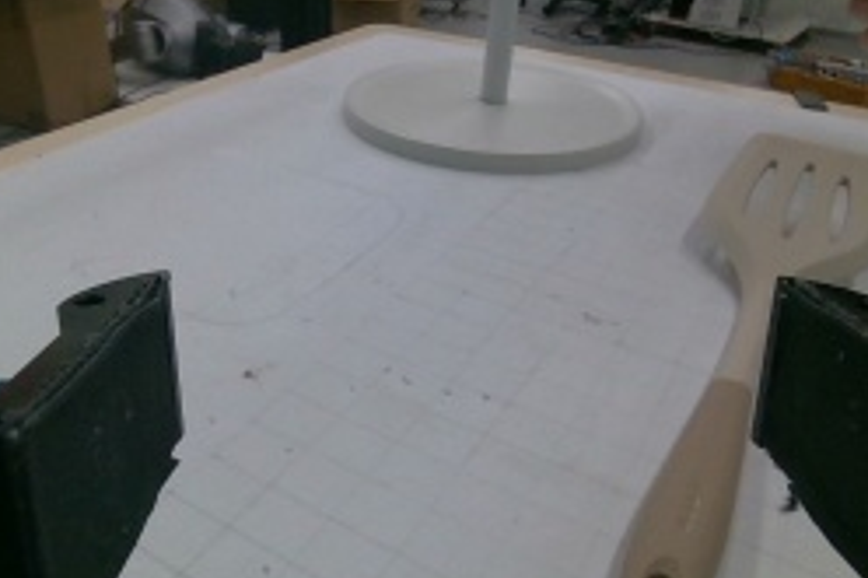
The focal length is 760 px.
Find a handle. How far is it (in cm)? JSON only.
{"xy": [684, 516], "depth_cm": 21.3}
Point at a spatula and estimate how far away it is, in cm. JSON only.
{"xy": [796, 201], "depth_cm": 39.9}
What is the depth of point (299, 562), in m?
0.216
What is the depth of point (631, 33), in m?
3.388
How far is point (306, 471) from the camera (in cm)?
24.6
